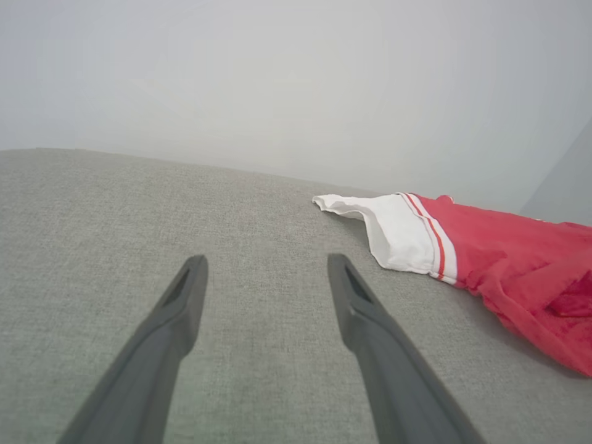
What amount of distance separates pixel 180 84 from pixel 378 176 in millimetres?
401

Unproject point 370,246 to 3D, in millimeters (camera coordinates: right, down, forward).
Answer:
(64, 22, 271)

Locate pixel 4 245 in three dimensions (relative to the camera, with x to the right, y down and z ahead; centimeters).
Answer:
(-21.2, 1.8, 19.8)

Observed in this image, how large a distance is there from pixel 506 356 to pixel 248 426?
18.0 centimetres

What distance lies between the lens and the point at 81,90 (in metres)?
0.45

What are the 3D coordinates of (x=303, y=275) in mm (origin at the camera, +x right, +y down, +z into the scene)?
(5, 41, 231)

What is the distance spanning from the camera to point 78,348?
0.15 metres

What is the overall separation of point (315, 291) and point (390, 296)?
0.06 meters

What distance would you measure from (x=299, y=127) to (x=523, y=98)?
41.1 centimetres

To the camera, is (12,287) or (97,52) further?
(97,52)

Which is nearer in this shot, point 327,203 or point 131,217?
point 131,217

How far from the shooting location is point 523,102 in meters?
0.57

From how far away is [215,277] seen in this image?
8.32 inches

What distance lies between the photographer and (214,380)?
159mm

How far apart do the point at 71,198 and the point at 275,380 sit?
0.24 metres

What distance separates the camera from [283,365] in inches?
6.83

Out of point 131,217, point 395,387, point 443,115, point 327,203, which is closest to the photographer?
point 395,387

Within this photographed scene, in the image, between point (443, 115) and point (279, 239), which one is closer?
point (279, 239)

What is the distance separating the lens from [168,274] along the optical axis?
20.6 cm

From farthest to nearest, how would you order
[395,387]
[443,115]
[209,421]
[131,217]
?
[443,115] → [131,217] → [209,421] → [395,387]

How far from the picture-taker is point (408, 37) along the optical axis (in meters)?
0.48

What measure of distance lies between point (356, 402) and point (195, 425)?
8.5cm

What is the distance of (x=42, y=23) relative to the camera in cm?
38.5
